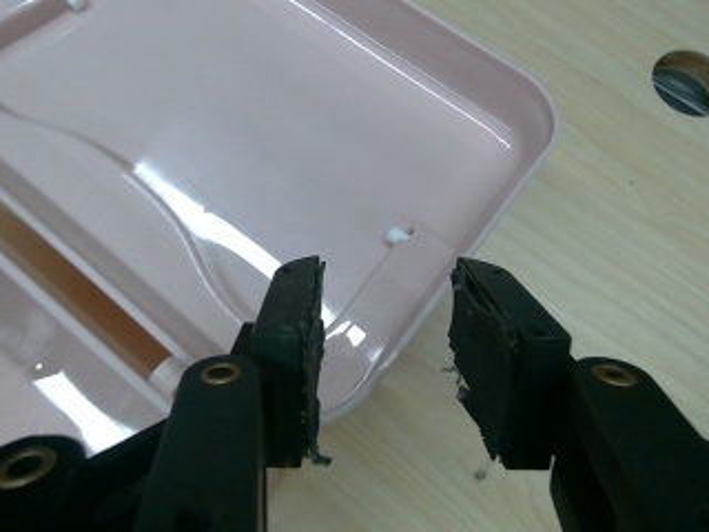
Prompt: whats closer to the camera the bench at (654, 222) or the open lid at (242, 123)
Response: open lid

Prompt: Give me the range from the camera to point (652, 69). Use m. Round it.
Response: 0.31

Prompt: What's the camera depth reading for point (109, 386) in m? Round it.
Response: 0.24

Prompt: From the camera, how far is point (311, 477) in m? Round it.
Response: 0.23

